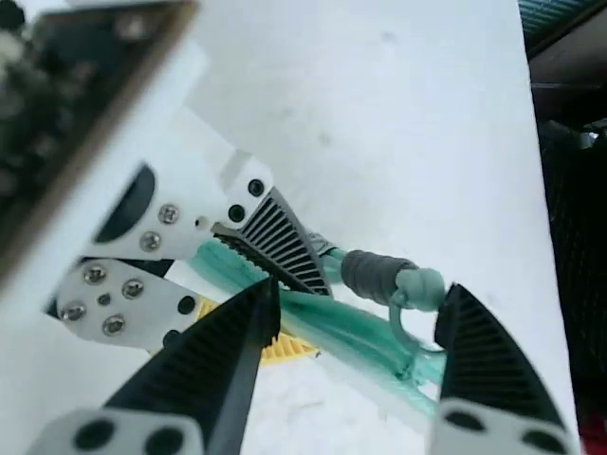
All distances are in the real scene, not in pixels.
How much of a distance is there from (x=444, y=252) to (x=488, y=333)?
1.053ft

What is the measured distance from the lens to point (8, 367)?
0.263 metres

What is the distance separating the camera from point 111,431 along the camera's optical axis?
73mm

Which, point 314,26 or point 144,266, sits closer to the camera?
point 144,266

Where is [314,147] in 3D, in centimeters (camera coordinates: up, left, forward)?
(7.1, -0.1, 37.4)

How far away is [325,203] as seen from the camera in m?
0.373

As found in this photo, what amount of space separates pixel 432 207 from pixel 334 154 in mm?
116

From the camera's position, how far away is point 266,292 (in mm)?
132

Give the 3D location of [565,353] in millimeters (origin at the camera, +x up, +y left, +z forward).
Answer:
(-140, -282, 479)

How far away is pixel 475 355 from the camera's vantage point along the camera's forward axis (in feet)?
0.339

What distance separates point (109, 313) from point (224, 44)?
287 millimetres

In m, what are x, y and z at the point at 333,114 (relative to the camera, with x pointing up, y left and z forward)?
(0.103, -0.018, 0.386)

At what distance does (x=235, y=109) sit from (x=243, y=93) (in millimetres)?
16

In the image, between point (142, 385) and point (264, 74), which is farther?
point (264, 74)

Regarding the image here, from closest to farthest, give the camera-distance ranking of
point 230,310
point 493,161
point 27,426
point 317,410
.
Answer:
1. point 230,310
2. point 27,426
3. point 317,410
4. point 493,161

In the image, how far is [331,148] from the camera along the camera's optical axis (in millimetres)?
381

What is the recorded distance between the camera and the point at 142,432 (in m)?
0.073

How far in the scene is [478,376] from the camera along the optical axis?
9.6 cm

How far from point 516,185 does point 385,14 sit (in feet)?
0.752

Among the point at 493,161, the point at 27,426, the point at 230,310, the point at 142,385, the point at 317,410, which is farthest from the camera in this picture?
the point at 493,161

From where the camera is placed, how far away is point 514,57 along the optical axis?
1.618ft

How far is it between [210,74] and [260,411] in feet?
0.877
